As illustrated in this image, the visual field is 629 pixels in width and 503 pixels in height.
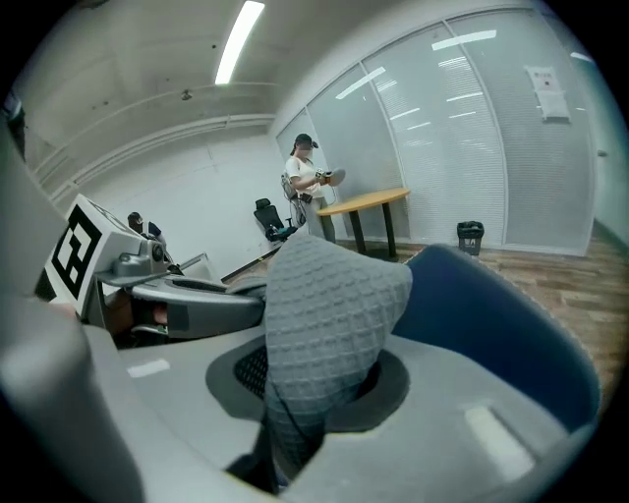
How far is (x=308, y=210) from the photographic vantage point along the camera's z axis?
1697mm

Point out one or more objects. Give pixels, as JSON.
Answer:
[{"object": "dark blue padded chair", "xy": [491, 323]}]

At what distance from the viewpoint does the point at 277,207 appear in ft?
10.034

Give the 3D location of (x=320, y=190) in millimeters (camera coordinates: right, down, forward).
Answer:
(119, -720, 1710)

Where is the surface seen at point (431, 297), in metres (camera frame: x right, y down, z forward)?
(0.161, 0.063, 0.160)

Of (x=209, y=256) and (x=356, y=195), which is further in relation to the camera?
(x=209, y=256)

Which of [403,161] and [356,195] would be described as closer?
[403,161]

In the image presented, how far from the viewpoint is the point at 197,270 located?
225.2 cm

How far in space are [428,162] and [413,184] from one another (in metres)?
0.286

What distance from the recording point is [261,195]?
2.839m

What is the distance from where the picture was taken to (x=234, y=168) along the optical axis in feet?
8.093

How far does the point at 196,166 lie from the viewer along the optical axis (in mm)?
2075

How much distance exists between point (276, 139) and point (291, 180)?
77.67 inches

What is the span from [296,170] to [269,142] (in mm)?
2021

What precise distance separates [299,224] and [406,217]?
1393mm

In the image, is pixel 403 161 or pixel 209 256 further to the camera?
pixel 209 256

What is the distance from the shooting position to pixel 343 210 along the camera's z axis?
1.145 metres

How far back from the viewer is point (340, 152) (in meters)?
1.864
